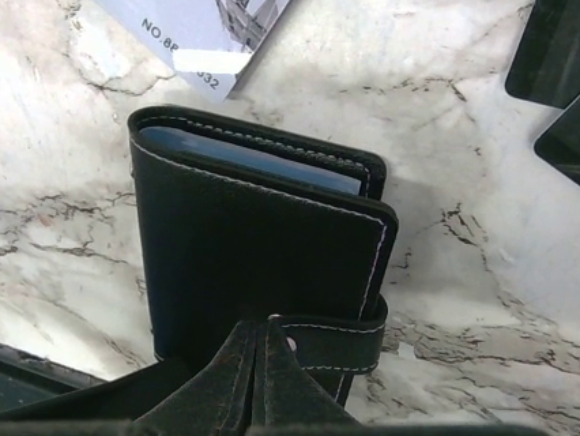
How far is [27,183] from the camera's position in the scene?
0.651ft

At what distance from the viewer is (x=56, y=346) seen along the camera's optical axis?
0.25 metres

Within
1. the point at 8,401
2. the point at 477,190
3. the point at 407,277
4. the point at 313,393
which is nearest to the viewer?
the point at 313,393

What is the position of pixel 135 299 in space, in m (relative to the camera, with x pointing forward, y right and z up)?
(0.210, -0.062, -0.032)

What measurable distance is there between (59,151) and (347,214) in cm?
10.9

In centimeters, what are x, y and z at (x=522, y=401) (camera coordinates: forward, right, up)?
(16.5, 7.3, -5.8)

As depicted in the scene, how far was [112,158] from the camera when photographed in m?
0.18

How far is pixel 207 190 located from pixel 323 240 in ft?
0.11

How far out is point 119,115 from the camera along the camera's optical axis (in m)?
0.17

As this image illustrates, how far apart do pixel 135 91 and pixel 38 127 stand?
45mm

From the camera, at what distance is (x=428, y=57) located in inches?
4.91

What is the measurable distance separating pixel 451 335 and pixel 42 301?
17.8 centimetres

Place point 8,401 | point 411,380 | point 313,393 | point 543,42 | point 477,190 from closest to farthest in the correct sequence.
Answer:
point 313,393
point 543,42
point 477,190
point 411,380
point 8,401

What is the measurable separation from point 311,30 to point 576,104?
61 mm

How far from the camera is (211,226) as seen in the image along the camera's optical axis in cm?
15.0

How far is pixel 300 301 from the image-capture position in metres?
0.15

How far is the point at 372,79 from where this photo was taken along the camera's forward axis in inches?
5.19

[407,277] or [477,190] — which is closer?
[477,190]

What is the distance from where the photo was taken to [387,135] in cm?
13.8

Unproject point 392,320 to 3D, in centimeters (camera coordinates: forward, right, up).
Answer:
(16.7, 3.2, -3.3)

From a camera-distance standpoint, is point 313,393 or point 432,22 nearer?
point 313,393

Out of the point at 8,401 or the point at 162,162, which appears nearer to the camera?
the point at 162,162

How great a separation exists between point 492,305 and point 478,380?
0.03 m
